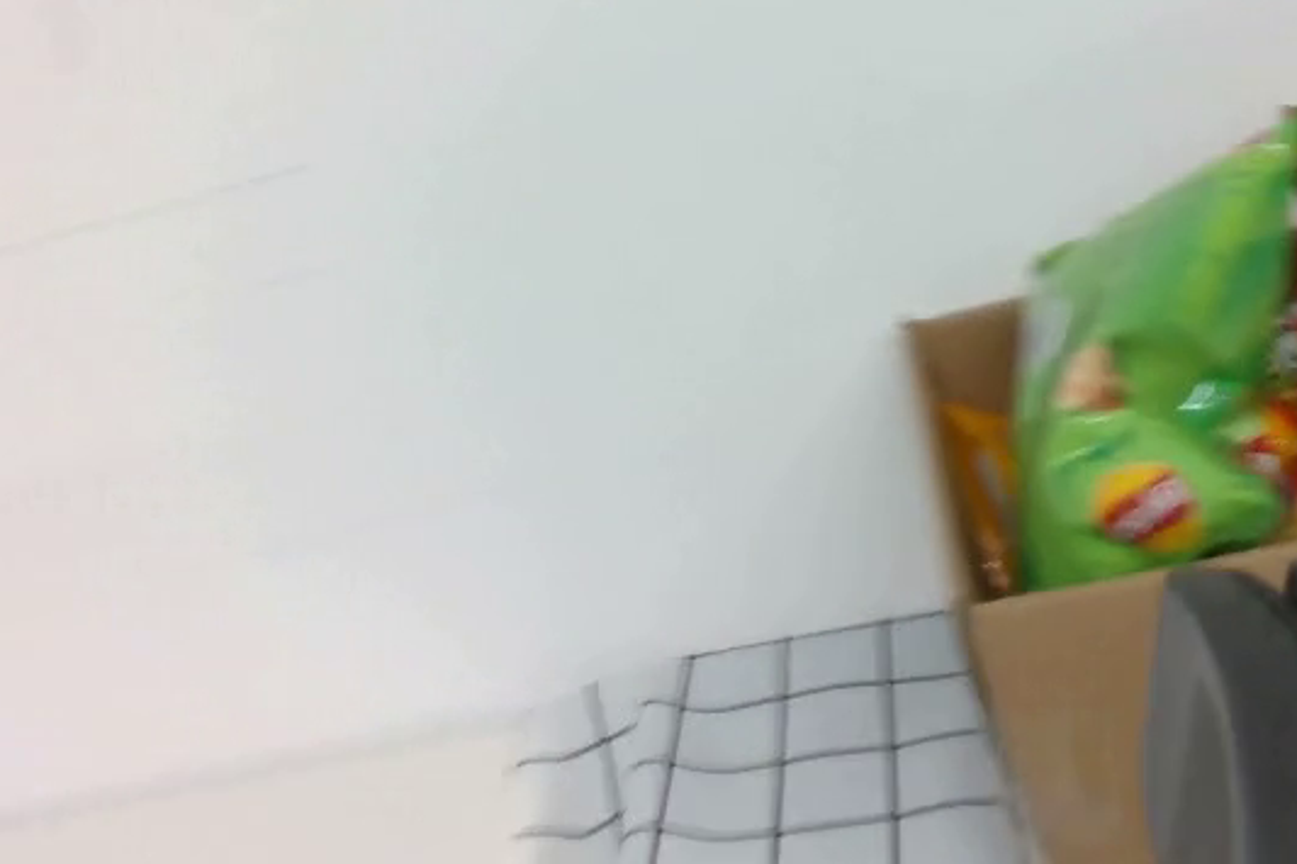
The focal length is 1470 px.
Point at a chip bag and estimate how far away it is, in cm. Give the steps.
Location: (1152, 315)
Edge pixels: (1023, 343), (1266, 357)
Size in the image = √((1266 − 1023)² + (357 − 343)²) = 243 px
True size ≈ 8.5 cm
Distance from the camera = focal length × true size / size in the image = 1470 × 8.5 / 243 = 51.4 cm
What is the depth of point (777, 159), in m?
0.620
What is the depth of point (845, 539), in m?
0.693
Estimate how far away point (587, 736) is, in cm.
70.6
